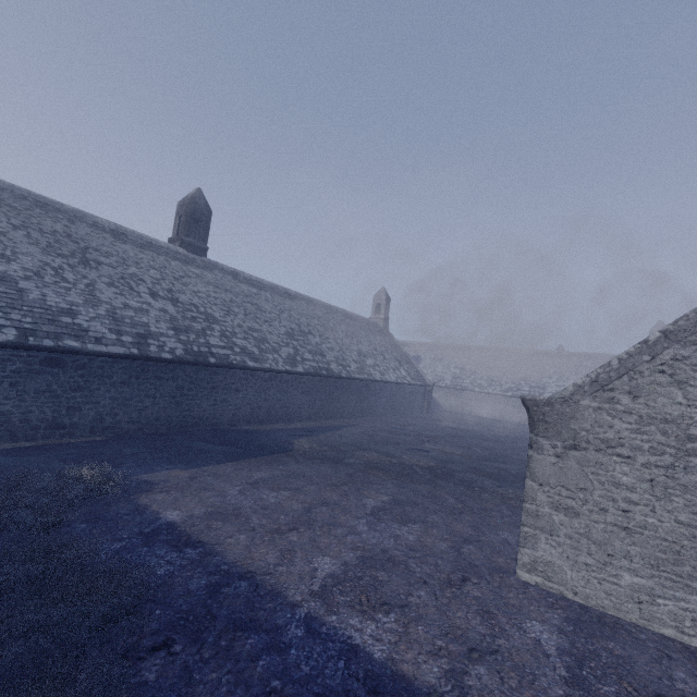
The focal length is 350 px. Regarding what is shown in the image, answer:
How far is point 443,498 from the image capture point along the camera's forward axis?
10.2 metres

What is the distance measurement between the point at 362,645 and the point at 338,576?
1.40 meters

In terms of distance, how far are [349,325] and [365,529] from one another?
24988 millimetres

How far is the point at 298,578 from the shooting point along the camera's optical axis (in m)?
5.49

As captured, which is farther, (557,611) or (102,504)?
(102,504)

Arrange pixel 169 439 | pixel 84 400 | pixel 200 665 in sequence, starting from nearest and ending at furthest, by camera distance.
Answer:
1. pixel 200 665
2. pixel 84 400
3. pixel 169 439

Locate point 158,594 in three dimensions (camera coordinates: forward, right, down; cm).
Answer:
(475, -259, 334)

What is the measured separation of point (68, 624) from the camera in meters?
3.90

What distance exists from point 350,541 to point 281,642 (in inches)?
111

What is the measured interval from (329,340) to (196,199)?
40.7 ft

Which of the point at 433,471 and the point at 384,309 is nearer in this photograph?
the point at 433,471

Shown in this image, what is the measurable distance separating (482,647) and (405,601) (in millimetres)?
1150

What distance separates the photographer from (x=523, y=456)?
1852 cm

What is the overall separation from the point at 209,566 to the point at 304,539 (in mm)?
1845

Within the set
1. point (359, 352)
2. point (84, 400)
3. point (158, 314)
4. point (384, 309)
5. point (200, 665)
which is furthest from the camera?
point (384, 309)

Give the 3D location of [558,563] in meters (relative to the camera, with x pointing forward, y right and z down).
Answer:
(6.06, 3.65, 3.74)

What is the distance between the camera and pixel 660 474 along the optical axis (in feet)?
18.1

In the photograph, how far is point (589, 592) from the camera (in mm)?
5801

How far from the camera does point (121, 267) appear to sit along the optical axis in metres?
15.5

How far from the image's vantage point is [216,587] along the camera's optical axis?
5.03 m

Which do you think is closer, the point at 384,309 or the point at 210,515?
the point at 210,515

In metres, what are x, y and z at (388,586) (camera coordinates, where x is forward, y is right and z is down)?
(5.60, 0.64, 3.82)

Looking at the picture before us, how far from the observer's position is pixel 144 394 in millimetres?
13008
